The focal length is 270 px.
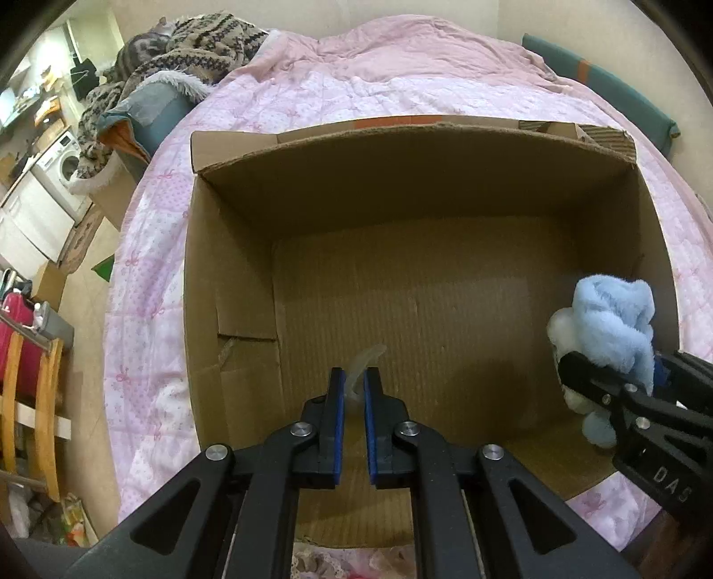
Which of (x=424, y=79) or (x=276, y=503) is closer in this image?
(x=276, y=503)

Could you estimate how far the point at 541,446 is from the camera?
0.148 metres

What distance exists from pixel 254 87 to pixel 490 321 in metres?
0.697

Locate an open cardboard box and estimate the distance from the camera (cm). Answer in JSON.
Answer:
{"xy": [401, 129], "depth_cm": 10.5}

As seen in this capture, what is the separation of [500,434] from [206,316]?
0.691 ft

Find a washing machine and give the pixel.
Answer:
[62,164]

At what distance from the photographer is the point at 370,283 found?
0.660ft

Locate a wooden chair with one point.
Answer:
(45,392)

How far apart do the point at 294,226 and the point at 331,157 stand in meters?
0.079

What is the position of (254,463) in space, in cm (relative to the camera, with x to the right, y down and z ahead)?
(-2.9, 4.8, 6.8)

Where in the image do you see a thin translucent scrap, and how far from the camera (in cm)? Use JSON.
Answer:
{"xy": [367, 358], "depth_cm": 18.8}

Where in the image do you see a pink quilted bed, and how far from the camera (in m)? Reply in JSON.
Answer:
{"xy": [401, 89], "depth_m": 0.505}

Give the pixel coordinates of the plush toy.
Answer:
(611,321)

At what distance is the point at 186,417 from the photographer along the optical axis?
0.195m

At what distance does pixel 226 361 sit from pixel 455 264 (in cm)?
16.9

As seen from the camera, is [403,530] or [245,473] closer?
[245,473]

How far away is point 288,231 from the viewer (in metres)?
0.199

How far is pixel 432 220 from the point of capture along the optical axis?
0.201m

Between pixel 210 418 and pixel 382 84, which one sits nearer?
pixel 210 418

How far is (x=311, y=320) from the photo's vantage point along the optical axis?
7.94 inches

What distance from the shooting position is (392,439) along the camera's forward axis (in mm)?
77

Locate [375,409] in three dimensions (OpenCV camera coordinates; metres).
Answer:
(0.008, 0.037, 0.090)

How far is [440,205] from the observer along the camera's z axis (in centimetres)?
17.9
